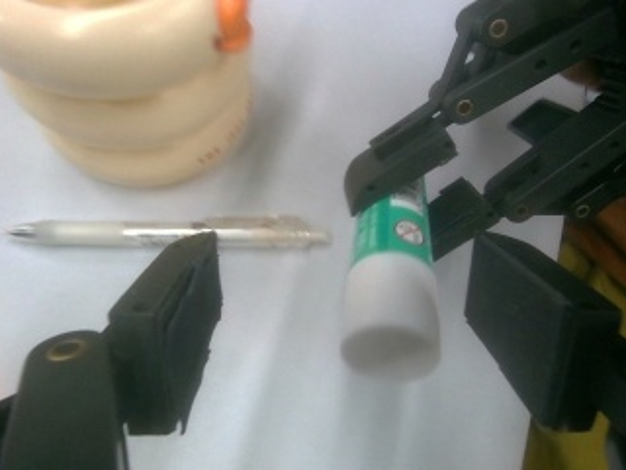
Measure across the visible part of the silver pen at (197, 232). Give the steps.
True size ≈ 14.6 cm
Edge pixels: (6, 232), (325, 232)
Size in pixels = 325 - 6 = 319 px
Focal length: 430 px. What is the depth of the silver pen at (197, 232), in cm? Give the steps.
Distance = focal length * true size / size in pixels = 430 * 14.6 / 319 = 19.7 cm
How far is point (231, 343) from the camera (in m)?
0.192
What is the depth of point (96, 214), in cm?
20.5
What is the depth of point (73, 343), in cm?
6.8
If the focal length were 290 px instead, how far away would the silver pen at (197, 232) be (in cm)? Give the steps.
Distance = focal length * true size / size in pixels = 290 * 14.6 / 319 = 13.3 cm
